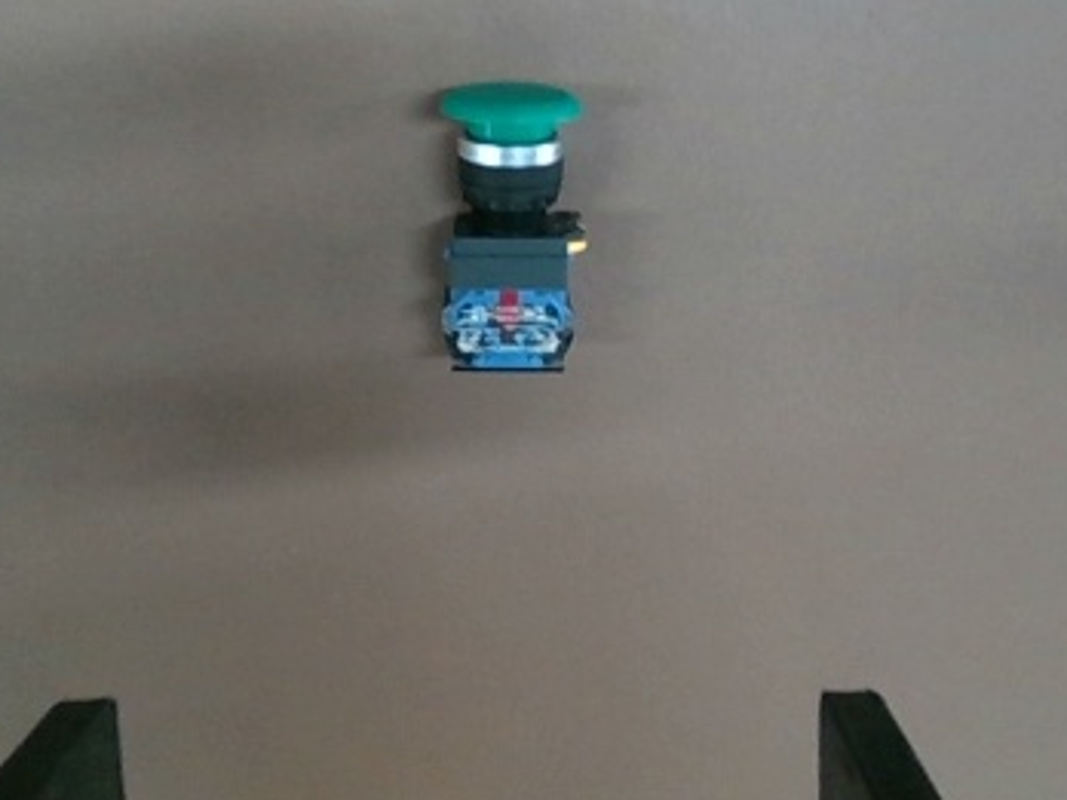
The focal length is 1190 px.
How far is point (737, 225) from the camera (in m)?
0.355
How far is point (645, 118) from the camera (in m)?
0.345
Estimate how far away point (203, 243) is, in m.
0.350
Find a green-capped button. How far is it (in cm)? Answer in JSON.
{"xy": [504, 111], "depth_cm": 31.3}
